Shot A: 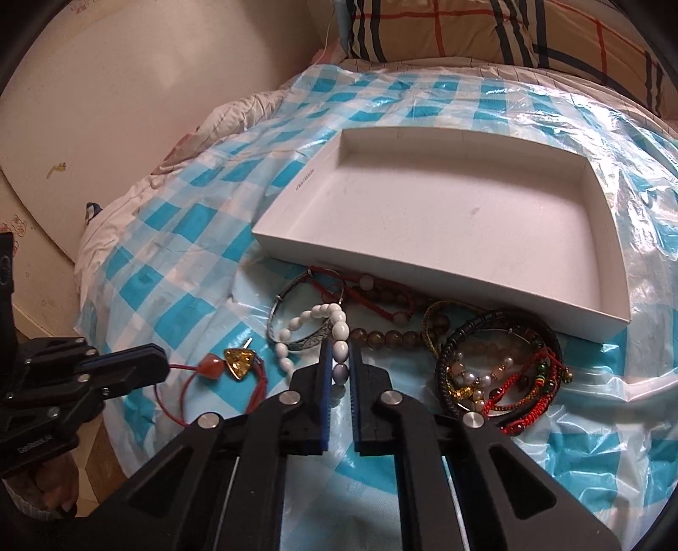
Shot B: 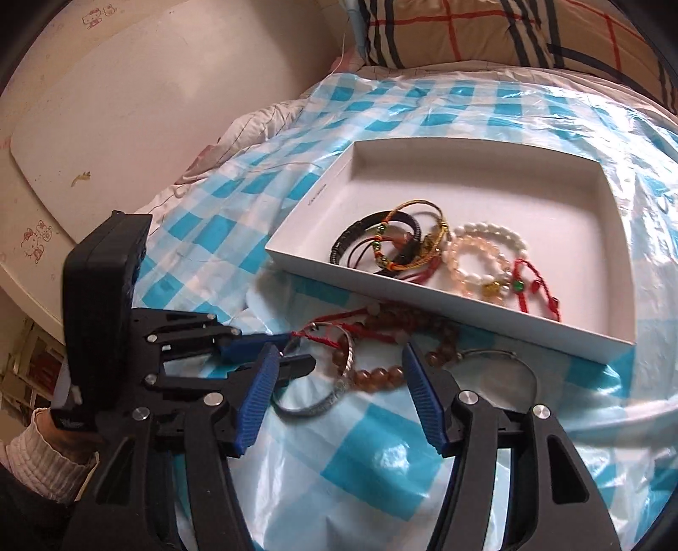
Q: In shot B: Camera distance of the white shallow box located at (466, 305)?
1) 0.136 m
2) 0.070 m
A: 1
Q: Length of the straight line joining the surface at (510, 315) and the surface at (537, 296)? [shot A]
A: 0.020 m
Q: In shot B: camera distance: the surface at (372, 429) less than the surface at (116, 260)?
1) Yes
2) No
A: 2
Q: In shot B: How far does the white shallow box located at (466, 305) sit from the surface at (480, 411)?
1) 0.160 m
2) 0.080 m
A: 2
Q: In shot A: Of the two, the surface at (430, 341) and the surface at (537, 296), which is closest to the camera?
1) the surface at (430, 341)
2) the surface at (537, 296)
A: 2
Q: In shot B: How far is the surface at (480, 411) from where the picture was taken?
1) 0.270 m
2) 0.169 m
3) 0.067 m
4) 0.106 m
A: 3
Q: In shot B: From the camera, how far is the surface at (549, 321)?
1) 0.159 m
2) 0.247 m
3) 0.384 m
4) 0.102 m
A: 4
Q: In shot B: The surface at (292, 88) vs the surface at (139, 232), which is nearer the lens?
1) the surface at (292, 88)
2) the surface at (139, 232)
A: 2
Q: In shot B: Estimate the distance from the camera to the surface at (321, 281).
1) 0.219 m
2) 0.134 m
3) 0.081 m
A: 1
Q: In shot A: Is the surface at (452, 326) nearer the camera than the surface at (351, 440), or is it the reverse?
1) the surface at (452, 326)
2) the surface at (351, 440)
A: 2
